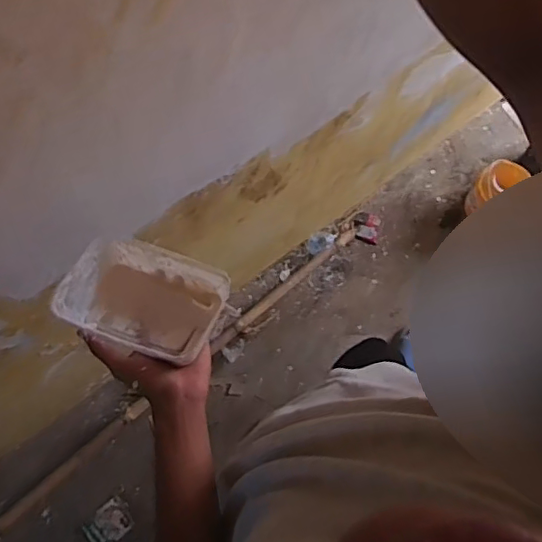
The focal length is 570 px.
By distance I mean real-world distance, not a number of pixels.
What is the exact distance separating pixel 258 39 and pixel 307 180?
546mm

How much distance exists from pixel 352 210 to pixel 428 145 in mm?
344

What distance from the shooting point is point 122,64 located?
0.575 m

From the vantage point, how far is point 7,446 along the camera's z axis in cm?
144.0

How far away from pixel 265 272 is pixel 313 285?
0.146 metres

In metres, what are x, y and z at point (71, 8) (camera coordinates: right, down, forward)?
(-0.170, -0.224, 0.483)

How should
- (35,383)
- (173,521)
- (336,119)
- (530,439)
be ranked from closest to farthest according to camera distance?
(530,439) → (173,521) → (336,119) → (35,383)

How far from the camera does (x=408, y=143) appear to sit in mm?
1705

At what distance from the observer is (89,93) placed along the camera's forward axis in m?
0.581

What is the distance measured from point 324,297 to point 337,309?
0.168ft

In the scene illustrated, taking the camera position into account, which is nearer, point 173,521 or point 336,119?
point 173,521

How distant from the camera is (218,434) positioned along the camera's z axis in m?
1.547

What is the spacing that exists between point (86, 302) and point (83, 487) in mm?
1046

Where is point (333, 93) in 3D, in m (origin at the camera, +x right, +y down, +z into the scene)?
(0.112, -0.319, 1.018)

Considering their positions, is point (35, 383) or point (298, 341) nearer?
point (35, 383)

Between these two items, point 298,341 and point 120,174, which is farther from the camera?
point 298,341

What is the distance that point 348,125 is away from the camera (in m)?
1.138

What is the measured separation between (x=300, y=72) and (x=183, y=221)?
310mm

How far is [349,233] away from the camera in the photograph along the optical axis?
1.708 m

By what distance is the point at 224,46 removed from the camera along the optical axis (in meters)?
0.656

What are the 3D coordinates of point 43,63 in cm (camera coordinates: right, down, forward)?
(-20.6, -18.8, 51.3)

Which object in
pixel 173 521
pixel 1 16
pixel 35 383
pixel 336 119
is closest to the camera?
pixel 1 16

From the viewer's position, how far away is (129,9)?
52.0 cm
